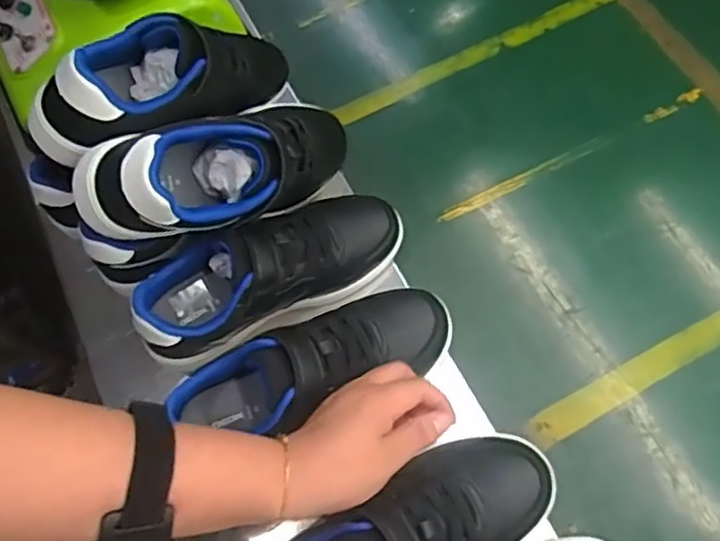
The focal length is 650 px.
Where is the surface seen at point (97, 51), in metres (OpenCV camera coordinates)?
(-0.187, -0.156, 0.454)

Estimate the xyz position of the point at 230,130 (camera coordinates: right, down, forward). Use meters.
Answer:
(-0.085, -0.093, 0.425)

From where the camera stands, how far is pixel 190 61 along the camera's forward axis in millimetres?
456

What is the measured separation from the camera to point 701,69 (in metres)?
0.649

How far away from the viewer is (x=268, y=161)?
435 mm

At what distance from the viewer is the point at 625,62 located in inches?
25.78

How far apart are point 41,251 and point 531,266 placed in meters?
1.101

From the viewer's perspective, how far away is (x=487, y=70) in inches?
26.13

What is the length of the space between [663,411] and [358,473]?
293 millimetres

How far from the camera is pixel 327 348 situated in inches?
18.31

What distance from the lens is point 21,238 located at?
133.7cm

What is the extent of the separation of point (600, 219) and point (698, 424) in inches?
7.55

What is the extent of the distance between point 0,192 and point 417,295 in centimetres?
116.0

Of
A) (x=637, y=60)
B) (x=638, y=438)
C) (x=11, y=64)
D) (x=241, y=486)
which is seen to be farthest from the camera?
(x=637, y=60)

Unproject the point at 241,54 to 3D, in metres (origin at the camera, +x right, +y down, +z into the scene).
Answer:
(-0.098, -0.178, 0.527)

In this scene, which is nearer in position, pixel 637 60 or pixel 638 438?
pixel 638 438

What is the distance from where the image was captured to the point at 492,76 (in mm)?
659

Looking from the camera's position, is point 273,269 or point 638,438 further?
point 638,438

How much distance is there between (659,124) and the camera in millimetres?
635

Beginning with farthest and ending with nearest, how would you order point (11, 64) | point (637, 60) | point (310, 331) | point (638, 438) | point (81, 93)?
point (637, 60) > point (11, 64) > point (638, 438) > point (310, 331) > point (81, 93)

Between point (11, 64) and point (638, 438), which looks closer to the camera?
point (638, 438)

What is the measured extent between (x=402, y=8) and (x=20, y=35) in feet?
1.257

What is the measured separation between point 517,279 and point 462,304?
0.056 m
